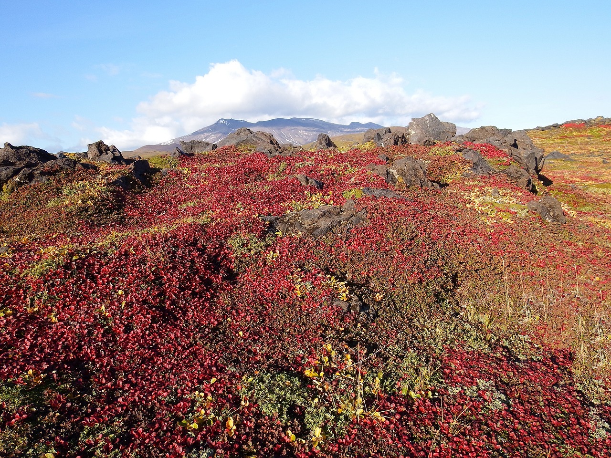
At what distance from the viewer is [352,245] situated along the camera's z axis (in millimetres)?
16672

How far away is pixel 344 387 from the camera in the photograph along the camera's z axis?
852 cm

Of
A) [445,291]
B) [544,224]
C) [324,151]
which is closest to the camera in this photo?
[445,291]

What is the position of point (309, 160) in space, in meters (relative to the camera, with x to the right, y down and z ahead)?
(0.45, -7.63, 34.78)

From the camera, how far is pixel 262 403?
790 centimetres

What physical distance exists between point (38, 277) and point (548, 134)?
102 metres

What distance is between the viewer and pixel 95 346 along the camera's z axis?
9.37 meters

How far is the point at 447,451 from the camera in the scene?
700cm

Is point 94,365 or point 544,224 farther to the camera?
point 544,224

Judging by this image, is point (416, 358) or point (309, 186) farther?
point (309, 186)

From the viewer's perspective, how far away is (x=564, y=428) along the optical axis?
7750 millimetres

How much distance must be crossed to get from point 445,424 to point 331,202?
634 inches

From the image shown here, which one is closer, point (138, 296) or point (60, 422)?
point (60, 422)

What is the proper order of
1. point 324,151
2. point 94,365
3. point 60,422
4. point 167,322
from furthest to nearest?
point 324,151 → point 167,322 → point 94,365 → point 60,422

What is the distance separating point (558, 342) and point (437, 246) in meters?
7.51

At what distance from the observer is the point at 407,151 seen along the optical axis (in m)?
37.1

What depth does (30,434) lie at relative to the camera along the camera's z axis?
21.4ft

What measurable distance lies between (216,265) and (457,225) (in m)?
15.4

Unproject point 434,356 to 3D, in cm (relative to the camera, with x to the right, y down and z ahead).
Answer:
(419, 415, 1014)

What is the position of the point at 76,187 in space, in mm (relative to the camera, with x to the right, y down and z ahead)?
(-17799, -3211, 24281)

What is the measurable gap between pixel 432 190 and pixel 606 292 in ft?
45.3

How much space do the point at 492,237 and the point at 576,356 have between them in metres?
9.77

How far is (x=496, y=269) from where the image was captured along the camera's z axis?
1631 cm
